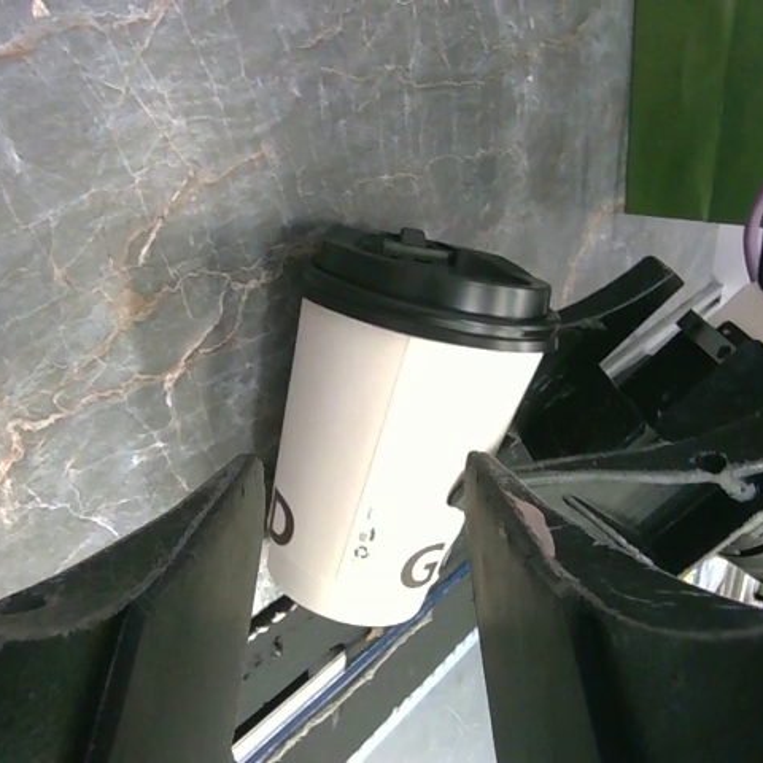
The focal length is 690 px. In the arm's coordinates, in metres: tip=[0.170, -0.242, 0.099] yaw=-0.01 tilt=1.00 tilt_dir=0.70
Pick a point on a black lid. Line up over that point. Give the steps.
Black lid: pixel (441, 293)
Where the gripper would land: (129, 387)
Offset right in the picture ≈ 0.061 m
Offset up in the picture ≈ 0.028 m
Picture right, in the arm's axes = (cos(yaw), sin(yaw)) = (cos(-0.01), sin(-0.01)) = (1.000, -0.010)
Picture up, in the arm's axes = (-sin(yaw), cos(yaw)) = (0.010, 1.000)
Move = offset right · picture right + offset up · picture up = 0.061 · (1.000, -0.010) + 0.028 · (0.010, 1.000) = (0.061, 0.027) m
New position = tip + move = (0.170, -0.242) + (0.061, 0.027) = (0.231, -0.215) m
Distance to move = √(0.061² + 0.027²) = 0.067 m
Lined up to begin with (within 0.02 m)? 0.067 ≥ 0.02, so no
